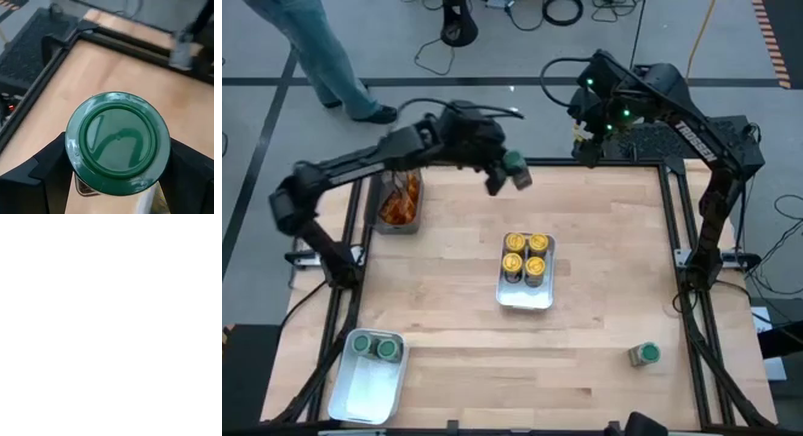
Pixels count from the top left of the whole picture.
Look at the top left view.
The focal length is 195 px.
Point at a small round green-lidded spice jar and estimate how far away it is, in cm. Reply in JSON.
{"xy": [117, 142], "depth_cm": 8.0}
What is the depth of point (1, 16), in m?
1.983
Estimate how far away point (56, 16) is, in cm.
109.1
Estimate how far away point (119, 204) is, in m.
0.345
